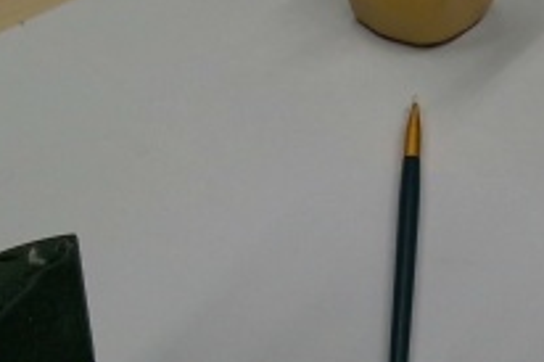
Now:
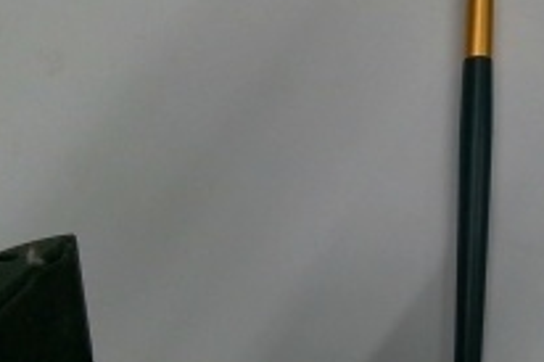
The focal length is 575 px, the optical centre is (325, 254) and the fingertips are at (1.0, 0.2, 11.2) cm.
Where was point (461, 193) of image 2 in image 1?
[399, 227]
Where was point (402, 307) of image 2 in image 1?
[353, 294]
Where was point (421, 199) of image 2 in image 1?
[371, 234]
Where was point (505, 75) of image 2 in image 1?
[431, 170]
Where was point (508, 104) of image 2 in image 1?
[433, 185]
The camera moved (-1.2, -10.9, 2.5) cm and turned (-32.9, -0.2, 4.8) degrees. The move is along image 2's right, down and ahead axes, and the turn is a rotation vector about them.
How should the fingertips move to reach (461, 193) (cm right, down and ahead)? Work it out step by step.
Match in image 1: (399, 227)
Lens distortion: small
Without the rotation = (399, 227) rotated by (32.9, 0.2, -4.8) degrees = (399, -166)
Disparity in y = -166 - 193 = -359 px
Pixels from centre = -166 - 254 = -420 px
Depth = (focal length * move down - pixels from centre * move ahead) / disparity = (575 * (-10.9) - (-420) * 2.5) / (-359) = (-6267.5 - (-1050)) / (-359) = -5217.5 / (-359) = 14.5 cm
Right of the camera = (x - centre x) * depth / focal length = (461 - 325) * 14.5 / 575 = 3.4 cm
Down from the camera = (y - centre y) * depth / focal length = (193 - 254) * 14.5 / 575 = -1.5 cm
From the fingertips = (right, down, depth) - fingertips = (3.4, -1.5, 14.5) - (1.0, 0.2, 11.2) = (2.4, -1.7, 3.3) cm
Between the fingers? no
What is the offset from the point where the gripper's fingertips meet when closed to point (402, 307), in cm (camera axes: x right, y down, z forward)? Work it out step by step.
Match in image 1: (353, 294)
Lens distortion: small
Without the rotation = (353, 294) rotated by (32.9, 0.2, -4.8) degrees = (347, -66)
Disparity in y = -66 - 307 = -373 px
Pixels from centre = -66 - 254 = -320 px
Depth = (focal length * move down - pixels from centre * move ahead) / disparity = (575 * (-10.9) - (-320) * 2.5) / (-373) = (-6267.5 - (-800)) / (-373) = -5467.5 / (-373) = 14.7 cm
Right of the camera = (x - centre x) * depth / focal length = (402 - 325) * 14.7 / 575 = 2.0 cm
Down from the camera = (y - centre y) * depth / focal length = (307 - 254) * 14.7 / 575 = 1.4 cm
From the fingertips = (right, down, depth) - fingertips = (2.0, 1.4, 14.7) - (1.0, 0.2, 11.2) = (1.0, 1.2, 3.5) cm
Between the fingers? no
